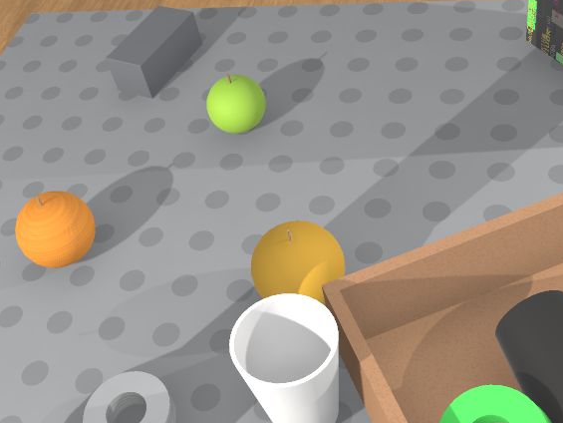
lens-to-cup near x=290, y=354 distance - 570 mm
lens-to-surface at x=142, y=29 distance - 878 mm
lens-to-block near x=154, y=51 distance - 846 mm
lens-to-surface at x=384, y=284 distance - 564 mm
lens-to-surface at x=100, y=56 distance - 941 mm
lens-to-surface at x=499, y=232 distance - 567 mm
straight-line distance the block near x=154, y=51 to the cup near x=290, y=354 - 418 mm
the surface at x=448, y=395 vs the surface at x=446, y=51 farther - the surface at x=446, y=51
